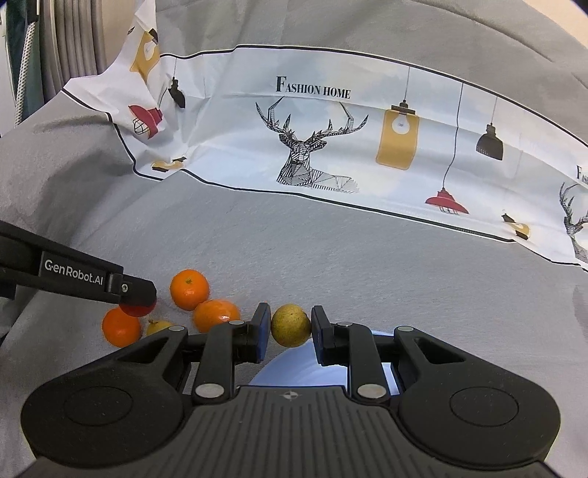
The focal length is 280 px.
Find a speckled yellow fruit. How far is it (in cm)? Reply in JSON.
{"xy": [290, 324], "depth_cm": 14.0}
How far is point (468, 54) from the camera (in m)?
0.304
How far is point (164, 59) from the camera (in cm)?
39.1
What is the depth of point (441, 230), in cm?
35.2
